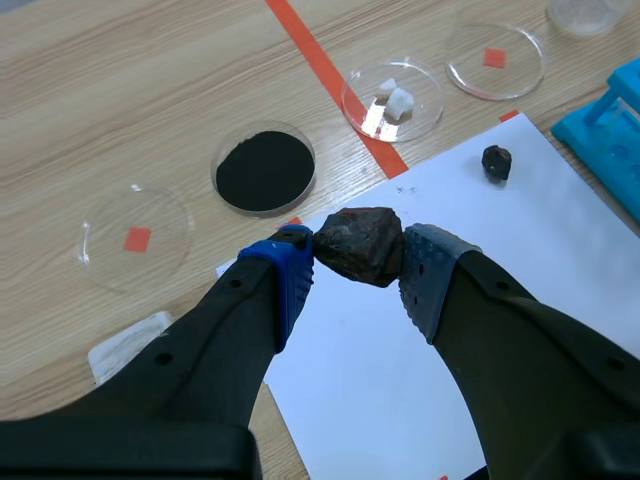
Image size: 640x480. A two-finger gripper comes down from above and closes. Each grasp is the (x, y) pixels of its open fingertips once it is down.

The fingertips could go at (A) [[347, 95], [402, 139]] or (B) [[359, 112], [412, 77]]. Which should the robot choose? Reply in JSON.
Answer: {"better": "B", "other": "misses"}

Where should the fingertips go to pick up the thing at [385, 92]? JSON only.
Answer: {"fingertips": [[367, 80], [421, 125]]}

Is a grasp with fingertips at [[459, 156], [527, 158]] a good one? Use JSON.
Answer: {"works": true}

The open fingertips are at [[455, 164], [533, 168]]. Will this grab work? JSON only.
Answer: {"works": true}

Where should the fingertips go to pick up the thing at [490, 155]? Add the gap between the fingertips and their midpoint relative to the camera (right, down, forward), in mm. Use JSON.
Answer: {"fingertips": [[466, 153], [521, 182]], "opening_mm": 49, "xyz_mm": [139, -65, 320]}

